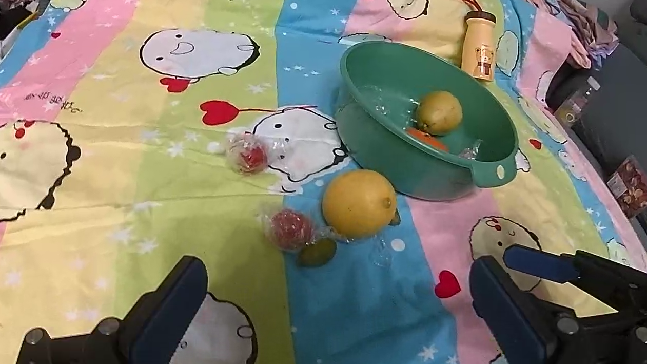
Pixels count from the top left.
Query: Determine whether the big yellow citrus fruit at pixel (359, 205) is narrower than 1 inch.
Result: Nope
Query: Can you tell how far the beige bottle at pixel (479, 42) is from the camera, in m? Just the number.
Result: 0.532
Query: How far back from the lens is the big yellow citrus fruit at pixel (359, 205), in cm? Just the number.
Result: 22.0
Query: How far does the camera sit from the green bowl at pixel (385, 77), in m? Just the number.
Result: 0.386
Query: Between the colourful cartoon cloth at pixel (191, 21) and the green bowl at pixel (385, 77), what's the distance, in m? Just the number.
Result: 0.326
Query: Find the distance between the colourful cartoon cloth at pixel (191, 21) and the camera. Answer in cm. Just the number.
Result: 42.7
